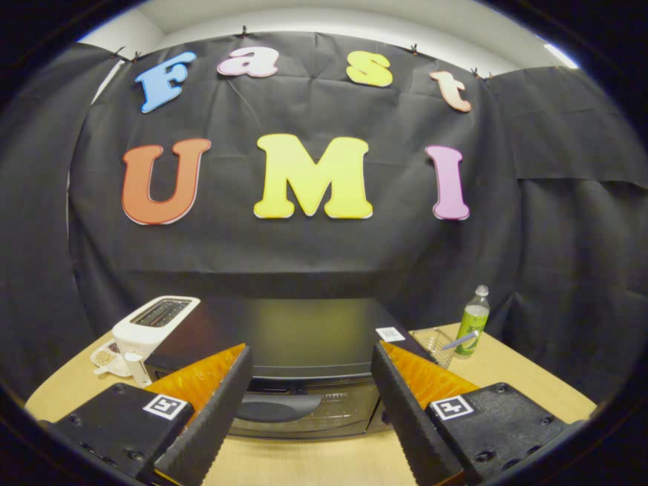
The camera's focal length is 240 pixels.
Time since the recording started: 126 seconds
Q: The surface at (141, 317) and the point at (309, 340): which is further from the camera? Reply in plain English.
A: The more distant is the surface at (141, 317).
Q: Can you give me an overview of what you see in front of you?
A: I see a light wooden table with a large dark box-shaped appliance in the middle, a white object on the left and a green-labelled bottle on the right. Behind it hangs a black curtain decorated with big colourful letters. My two gripper fingers, with orange inner parts and square markers, reach in from the bottom of the view.
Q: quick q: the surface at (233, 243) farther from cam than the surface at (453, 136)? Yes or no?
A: No.
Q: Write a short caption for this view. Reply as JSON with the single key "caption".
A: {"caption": "Gripper fingers facing a dark appliance on a table, with colourful letters on a black curtain"}
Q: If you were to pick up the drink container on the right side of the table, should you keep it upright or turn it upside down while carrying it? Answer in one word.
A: Upright
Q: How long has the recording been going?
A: The recording has been going for 126 seconds.
